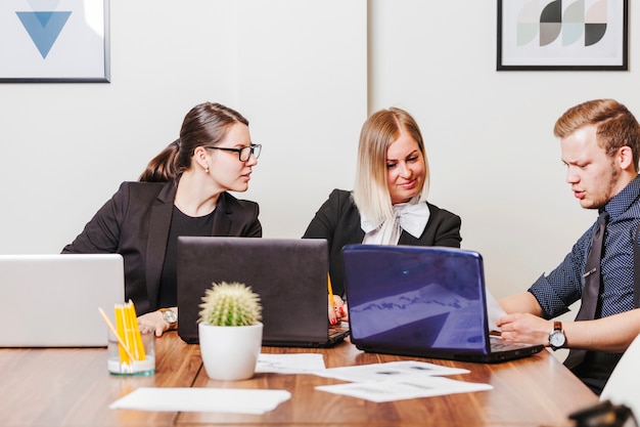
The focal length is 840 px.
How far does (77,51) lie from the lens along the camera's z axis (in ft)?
10.7

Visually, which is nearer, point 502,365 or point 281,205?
point 502,365

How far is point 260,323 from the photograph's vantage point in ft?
5.88

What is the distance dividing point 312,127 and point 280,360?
1.55m

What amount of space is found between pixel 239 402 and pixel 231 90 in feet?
6.70

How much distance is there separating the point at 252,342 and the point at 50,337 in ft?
1.91

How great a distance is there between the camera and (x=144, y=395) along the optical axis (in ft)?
4.95

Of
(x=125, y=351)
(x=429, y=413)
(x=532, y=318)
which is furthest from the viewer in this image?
(x=532, y=318)

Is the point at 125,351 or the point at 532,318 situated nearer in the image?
the point at 125,351

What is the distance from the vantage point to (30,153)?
10.9 ft

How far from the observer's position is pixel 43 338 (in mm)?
1938

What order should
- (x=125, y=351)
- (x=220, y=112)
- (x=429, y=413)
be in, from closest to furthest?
(x=429, y=413) < (x=125, y=351) < (x=220, y=112)

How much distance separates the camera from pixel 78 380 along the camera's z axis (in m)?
1.65

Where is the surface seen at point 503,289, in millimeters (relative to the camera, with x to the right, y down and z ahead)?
(729, 301, 3336)

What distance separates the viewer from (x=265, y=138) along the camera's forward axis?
3215 mm

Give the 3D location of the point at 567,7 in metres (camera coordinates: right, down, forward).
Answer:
(0.96, -0.79, 3.25)

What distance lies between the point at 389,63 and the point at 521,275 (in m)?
0.99

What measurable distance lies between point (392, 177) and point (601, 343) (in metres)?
1.02

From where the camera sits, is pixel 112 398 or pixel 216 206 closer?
pixel 112 398

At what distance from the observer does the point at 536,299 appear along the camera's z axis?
98.6 inches

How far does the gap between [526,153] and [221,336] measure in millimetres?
2037

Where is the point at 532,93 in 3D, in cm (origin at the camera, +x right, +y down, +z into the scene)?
(84, -47, 331)

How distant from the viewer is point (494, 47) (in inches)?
130
